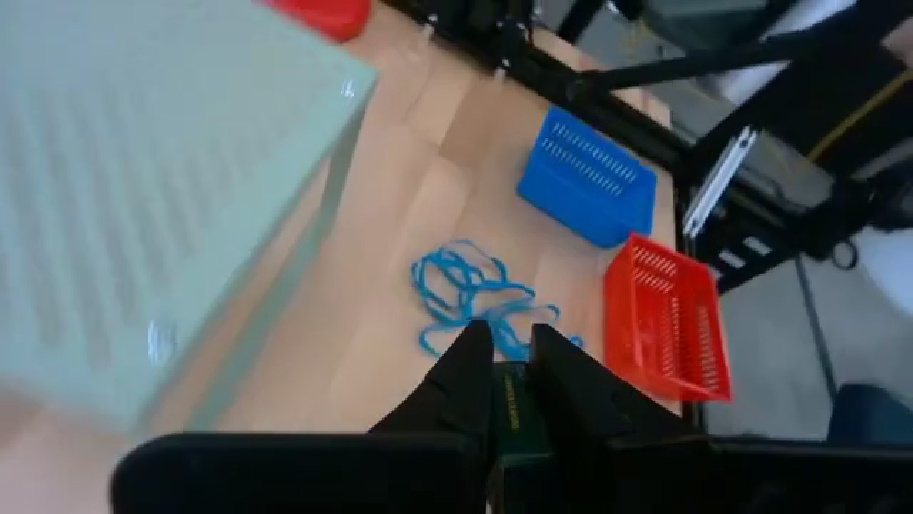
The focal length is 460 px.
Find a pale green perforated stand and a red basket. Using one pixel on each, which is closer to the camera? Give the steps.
Pale green perforated stand: at (181, 106), depth ≈ 21.8 cm
Red basket: at (664, 334), depth ≈ 48.9 cm
Depths: 21.8 < 48.9
Closer to the camera: pale green perforated stand
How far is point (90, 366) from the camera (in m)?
0.155
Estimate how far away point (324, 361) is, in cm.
33.8
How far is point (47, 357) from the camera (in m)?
0.152
